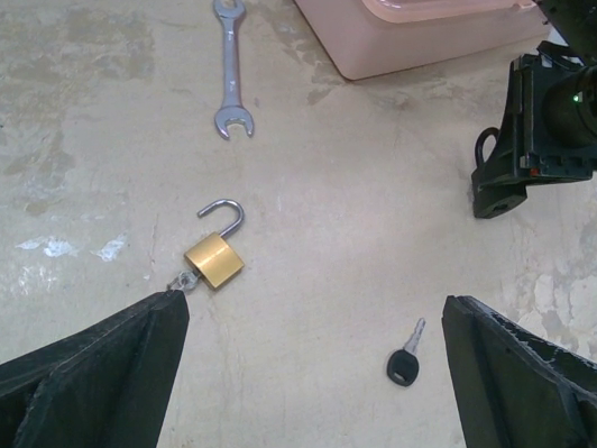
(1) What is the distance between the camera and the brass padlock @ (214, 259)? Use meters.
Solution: The camera is 0.382m from the brass padlock @ (214, 259).
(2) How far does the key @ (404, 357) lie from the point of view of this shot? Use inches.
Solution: Estimated at 15.7in.
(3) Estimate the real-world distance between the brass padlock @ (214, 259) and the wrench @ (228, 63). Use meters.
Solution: That's roughly 0.205m.
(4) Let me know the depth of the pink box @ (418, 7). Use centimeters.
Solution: Approximately 41.3cm.
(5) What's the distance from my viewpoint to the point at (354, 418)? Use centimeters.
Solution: 37.3cm.
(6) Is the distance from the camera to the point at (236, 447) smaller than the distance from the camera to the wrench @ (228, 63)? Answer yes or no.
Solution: Yes.
